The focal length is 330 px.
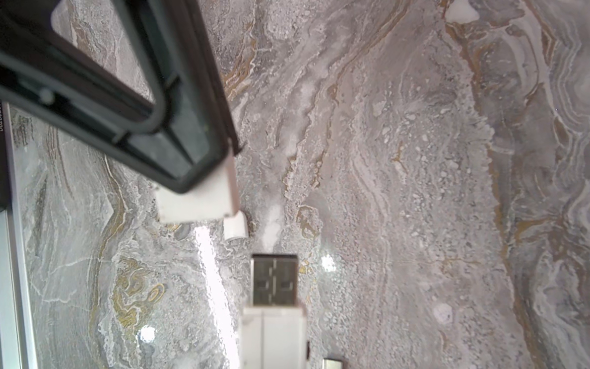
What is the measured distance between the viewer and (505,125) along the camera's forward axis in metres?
0.209

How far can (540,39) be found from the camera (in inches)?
8.51

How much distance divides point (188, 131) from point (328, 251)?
0.162 metres

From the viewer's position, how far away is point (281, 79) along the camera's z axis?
25.3 centimetres

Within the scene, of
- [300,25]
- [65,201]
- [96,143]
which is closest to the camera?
[96,143]

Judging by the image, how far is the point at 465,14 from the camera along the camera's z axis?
231 millimetres

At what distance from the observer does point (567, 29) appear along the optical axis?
21.4cm

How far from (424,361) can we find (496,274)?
0.197 ft

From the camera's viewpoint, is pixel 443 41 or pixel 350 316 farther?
pixel 443 41

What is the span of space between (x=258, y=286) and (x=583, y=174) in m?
0.195

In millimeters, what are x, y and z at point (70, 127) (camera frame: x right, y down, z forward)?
(-44, -10, 64)

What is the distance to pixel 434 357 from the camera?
0.613 ft

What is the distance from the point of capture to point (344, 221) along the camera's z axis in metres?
0.217

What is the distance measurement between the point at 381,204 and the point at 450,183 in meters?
0.040

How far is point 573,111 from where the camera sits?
20.2 cm

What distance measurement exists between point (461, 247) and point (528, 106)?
84 mm

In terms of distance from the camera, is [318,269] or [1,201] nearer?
[318,269]

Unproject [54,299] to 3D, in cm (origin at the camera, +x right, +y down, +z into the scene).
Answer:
(-20.4, 9.1, 26.0)

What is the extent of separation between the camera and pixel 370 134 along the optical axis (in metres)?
0.227

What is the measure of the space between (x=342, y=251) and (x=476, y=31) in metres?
0.151

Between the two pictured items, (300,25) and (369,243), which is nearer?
(369,243)

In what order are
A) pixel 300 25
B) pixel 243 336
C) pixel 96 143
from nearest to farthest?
1. pixel 96 143
2. pixel 243 336
3. pixel 300 25

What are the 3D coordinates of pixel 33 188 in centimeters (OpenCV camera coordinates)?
(-24.5, 0.4, 29.4)
